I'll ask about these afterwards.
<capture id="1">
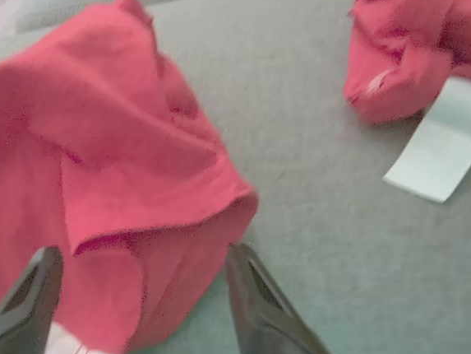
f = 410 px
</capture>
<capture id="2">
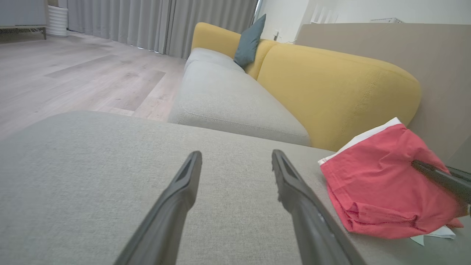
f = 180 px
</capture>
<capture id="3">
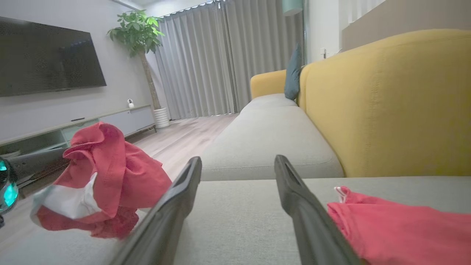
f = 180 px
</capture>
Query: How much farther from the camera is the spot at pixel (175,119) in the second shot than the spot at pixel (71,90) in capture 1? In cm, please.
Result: 47.6
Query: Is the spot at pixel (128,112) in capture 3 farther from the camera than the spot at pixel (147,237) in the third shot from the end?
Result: yes
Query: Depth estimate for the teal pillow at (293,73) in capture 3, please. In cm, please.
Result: 168.8
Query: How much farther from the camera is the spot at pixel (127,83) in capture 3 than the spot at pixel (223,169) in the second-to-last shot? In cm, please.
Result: 277.2
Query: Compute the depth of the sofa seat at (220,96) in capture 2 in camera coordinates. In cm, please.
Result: 72.7
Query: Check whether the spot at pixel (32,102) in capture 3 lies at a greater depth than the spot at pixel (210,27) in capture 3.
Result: no
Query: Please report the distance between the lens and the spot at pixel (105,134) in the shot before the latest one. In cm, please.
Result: 31.7
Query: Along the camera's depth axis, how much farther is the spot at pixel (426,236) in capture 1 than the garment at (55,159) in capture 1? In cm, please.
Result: 3.1
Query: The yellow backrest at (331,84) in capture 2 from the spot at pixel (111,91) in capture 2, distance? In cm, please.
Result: 146.0
